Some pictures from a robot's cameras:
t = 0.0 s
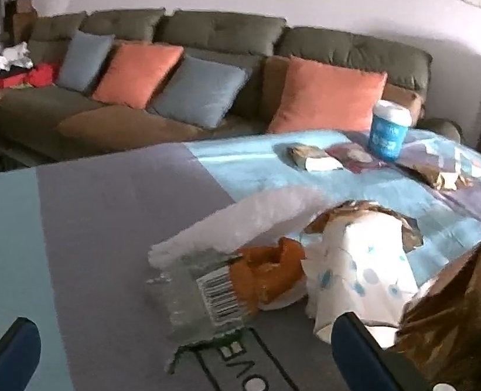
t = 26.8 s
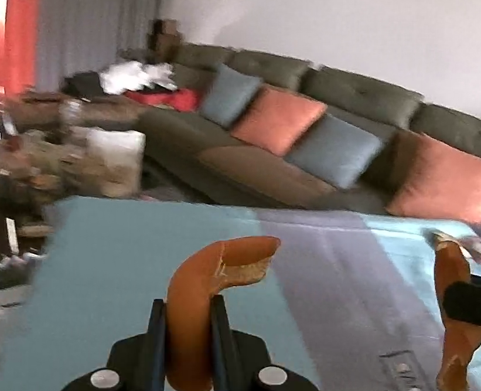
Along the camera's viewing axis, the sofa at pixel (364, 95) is 1.85m out.
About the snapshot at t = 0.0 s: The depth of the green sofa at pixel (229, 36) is 1.70m.
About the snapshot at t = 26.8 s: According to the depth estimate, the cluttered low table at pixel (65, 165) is 1.01m from the camera.
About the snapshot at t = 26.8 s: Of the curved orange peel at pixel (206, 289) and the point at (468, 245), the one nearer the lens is the curved orange peel at pixel (206, 289).
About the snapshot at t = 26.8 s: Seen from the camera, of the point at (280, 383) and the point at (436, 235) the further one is the point at (436, 235).
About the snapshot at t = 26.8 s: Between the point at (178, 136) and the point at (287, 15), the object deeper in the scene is the point at (287, 15).
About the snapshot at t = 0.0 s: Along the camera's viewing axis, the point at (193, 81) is 1.64m out.
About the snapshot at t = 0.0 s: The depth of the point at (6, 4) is 2.75m.
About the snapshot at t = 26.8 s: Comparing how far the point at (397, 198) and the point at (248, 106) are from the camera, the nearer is the point at (397, 198).
